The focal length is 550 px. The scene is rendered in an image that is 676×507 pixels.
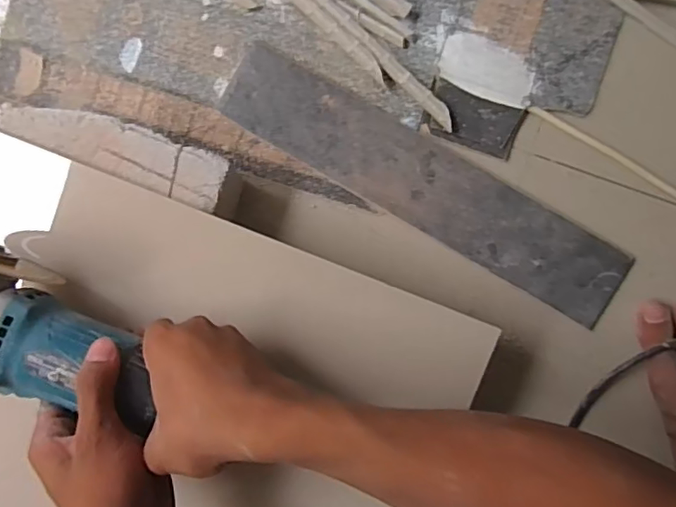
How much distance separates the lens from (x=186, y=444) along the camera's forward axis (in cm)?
33.2

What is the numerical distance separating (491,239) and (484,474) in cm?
25.0

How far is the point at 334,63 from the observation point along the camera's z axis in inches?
19.91

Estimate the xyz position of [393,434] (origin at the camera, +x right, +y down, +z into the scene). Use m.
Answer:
(0.032, 0.102, 0.311)

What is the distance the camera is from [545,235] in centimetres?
49.8

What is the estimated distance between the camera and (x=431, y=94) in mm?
490

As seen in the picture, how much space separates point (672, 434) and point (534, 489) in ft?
0.88

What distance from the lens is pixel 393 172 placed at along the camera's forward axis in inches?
19.74

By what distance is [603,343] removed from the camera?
50.3cm

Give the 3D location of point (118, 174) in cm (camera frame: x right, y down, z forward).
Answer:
(-18.0, -6.5, 45.0)

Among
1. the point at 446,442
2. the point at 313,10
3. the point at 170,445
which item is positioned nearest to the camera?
the point at 446,442

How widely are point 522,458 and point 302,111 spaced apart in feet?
1.12

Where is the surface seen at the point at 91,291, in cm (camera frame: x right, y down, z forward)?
(-20.0, 3.1, 44.4)

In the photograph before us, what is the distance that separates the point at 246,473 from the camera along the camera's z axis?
471 mm

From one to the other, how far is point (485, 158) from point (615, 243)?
0.466ft

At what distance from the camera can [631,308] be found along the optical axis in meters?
0.50

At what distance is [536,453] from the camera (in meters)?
0.30

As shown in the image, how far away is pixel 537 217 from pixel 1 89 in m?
0.52

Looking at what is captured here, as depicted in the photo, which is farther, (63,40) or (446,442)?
(63,40)

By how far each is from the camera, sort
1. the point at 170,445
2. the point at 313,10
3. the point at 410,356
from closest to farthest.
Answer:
1. the point at 170,445
2. the point at 410,356
3. the point at 313,10

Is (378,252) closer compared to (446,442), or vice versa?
(446,442)

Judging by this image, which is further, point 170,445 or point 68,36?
point 68,36

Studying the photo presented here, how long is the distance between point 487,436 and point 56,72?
0.50 m
